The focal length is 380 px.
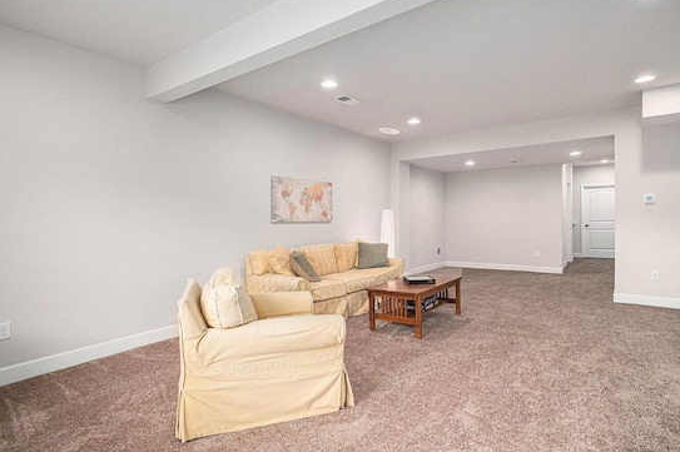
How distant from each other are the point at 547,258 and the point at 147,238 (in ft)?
24.9

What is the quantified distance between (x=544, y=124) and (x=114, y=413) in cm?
613

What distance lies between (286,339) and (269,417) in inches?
18.6

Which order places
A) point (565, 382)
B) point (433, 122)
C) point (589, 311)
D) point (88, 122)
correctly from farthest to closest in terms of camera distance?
point (433, 122) > point (589, 311) > point (88, 122) > point (565, 382)

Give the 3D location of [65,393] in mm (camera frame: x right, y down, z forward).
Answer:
(-1932, 1188, 2689)

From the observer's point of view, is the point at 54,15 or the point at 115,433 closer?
the point at 115,433

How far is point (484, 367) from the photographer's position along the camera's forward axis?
2.94 metres

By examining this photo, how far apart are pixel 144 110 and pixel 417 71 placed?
2681mm

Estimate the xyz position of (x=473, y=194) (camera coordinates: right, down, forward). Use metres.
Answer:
(3.20, -0.74, 8.98)

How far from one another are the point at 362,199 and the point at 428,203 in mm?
2733

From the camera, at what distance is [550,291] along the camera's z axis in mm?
5950

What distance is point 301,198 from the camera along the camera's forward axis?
5.31 metres

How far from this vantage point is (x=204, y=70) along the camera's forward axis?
318 centimetres

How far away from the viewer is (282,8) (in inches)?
103

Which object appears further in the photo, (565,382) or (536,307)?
(536,307)

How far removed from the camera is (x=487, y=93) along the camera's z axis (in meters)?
4.39

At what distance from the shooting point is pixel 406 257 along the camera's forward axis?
7.28 meters

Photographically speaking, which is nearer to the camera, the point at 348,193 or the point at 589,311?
the point at 589,311

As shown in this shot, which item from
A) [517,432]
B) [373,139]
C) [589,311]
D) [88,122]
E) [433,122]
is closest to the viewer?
[517,432]

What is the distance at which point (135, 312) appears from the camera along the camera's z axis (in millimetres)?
3656

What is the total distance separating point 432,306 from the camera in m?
4.11

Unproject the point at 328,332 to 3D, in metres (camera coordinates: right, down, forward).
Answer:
(-0.07, 0.65, 2.28)

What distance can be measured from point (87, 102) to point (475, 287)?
580cm
